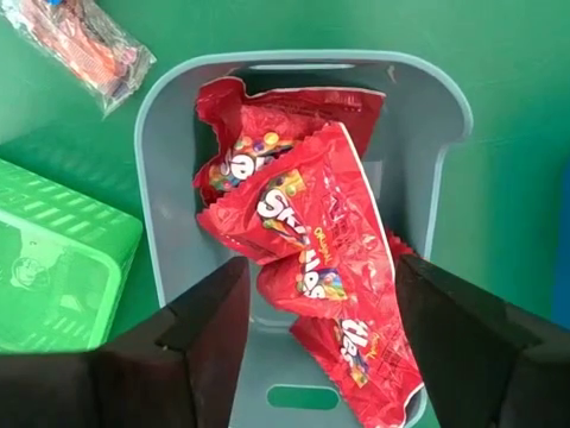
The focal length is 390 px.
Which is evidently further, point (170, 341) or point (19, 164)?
point (19, 164)

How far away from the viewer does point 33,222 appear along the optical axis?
0.142 meters

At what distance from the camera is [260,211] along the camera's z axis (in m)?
0.160

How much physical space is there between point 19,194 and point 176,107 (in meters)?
0.086

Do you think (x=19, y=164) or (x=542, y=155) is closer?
(x=542, y=155)

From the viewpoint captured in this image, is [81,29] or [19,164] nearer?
[81,29]

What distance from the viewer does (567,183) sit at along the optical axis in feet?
0.555

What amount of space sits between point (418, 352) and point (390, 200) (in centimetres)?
9.8

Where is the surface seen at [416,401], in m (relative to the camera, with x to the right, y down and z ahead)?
(0.055, 0.078, 0.160)

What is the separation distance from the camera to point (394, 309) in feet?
0.508

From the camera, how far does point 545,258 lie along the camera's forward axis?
0.616 feet

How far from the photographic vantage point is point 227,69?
12.4 cm

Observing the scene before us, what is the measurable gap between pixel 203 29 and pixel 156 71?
1.12 inches

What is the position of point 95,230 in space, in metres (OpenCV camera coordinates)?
(-0.080, 0.007, 0.163)

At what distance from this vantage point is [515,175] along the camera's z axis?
174 mm

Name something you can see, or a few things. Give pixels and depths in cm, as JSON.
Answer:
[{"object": "light blue basket", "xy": [172, 107], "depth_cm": 12.7}]

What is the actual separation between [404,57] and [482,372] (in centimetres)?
8.0

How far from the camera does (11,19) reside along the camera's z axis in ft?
0.527
